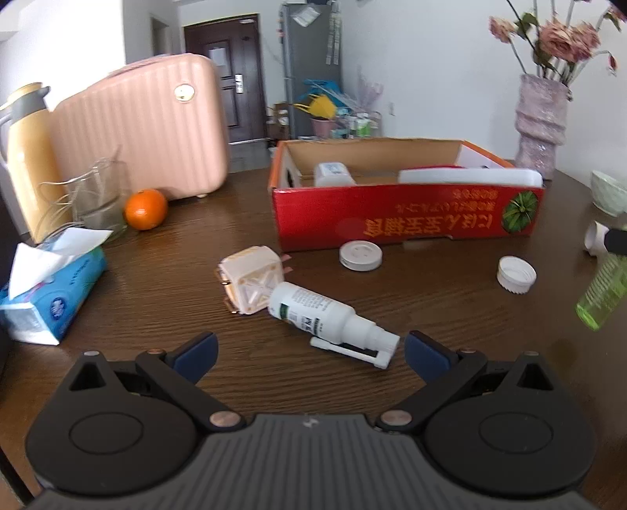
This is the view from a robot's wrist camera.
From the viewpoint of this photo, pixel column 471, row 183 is 26.2 centimetres away.
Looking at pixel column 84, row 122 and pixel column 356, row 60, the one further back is pixel column 356, row 60.
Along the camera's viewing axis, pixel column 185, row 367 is 10.1 centimetres out.
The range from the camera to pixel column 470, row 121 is 99.9 centimetres.
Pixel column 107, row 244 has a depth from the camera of 35.2 centimetres.
